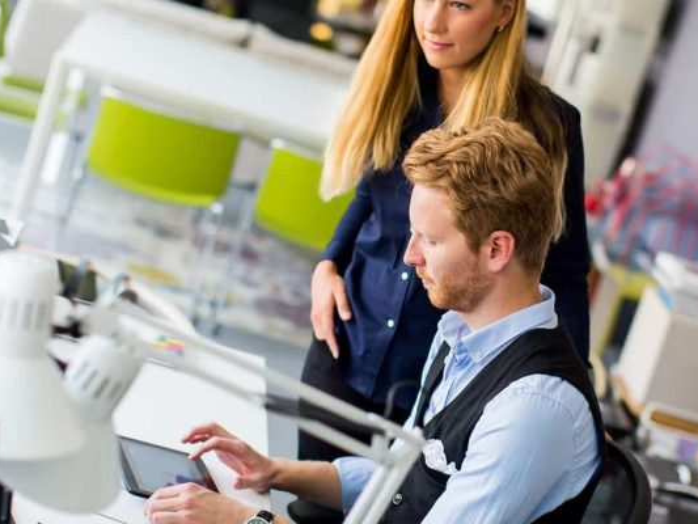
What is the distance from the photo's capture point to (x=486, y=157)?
1859mm

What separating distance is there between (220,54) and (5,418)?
15.8 ft

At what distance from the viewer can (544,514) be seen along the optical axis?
1800 millimetres

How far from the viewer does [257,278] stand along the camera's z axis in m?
5.77

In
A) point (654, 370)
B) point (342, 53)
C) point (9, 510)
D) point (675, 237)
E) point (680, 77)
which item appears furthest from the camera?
point (342, 53)

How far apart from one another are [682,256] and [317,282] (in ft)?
11.3

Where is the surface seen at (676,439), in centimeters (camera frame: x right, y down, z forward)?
(104, 56, 442)

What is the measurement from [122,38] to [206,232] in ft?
3.53

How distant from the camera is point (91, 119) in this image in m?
7.70

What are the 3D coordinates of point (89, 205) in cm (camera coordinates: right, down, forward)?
(-111, -24, 615)

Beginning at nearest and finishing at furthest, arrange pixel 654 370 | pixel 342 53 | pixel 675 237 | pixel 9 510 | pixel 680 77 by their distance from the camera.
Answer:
pixel 9 510 < pixel 654 370 < pixel 675 237 < pixel 680 77 < pixel 342 53

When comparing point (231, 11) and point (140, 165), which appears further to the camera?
point (231, 11)

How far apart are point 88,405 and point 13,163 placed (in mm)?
5525

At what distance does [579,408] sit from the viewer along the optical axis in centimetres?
178

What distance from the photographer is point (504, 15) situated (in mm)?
2364

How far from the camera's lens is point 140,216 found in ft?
20.2

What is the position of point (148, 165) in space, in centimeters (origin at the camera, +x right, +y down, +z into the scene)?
(-68, -33, 487)

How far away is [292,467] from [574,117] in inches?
32.1

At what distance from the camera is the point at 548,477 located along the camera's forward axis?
176cm

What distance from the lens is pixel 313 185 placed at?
4.79 m

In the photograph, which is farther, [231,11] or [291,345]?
[231,11]

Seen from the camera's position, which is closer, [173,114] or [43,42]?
[173,114]

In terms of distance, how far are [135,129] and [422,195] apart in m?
3.05
